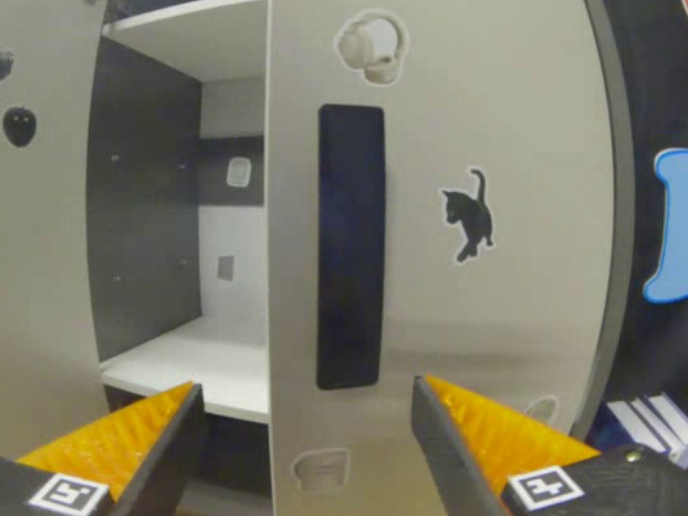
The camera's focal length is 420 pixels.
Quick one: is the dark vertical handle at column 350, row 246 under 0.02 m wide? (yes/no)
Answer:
No
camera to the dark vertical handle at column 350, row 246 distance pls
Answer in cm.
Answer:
21.9 cm
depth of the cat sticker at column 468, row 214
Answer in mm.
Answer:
228 mm
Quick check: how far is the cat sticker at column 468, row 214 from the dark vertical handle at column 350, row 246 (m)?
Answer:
0.073 m
